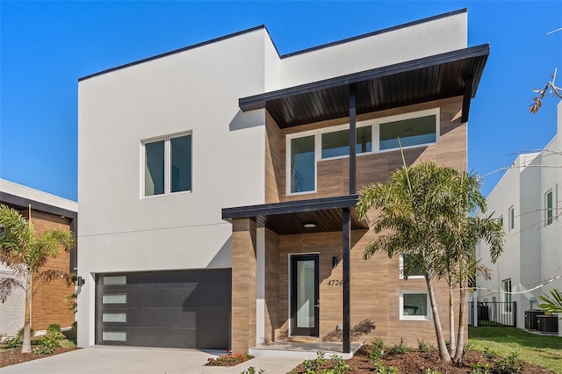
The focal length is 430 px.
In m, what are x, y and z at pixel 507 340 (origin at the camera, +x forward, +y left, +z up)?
(11.40, -6.00, -4.05)

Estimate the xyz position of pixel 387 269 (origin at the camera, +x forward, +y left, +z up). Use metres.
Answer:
(10.09, -2.49, -1.94)

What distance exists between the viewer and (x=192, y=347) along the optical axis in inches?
430

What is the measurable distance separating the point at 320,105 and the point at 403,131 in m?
2.12

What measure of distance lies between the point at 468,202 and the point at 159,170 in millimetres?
8065

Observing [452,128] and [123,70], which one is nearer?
[452,128]

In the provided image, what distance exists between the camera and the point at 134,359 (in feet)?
32.1

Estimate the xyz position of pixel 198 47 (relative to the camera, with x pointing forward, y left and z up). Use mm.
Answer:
(11727, 2256, 3783)

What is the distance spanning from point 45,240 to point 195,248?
398cm

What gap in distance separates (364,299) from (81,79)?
414 inches

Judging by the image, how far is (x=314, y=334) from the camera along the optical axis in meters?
10.6

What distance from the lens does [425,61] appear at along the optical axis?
8.75 m

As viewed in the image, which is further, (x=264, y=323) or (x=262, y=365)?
(x=264, y=323)

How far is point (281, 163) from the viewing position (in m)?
11.6

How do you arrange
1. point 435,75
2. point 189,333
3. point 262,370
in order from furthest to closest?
point 189,333, point 435,75, point 262,370

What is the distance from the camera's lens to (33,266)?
11.2 meters

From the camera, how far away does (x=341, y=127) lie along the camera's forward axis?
11141mm

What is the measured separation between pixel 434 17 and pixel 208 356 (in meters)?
9.41

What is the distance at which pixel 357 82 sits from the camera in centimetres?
944

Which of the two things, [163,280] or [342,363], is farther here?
[163,280]

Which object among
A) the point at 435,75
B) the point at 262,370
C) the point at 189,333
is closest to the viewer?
the point at 262,370

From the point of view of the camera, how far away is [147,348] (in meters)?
11.2

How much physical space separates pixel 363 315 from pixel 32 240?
8590mm
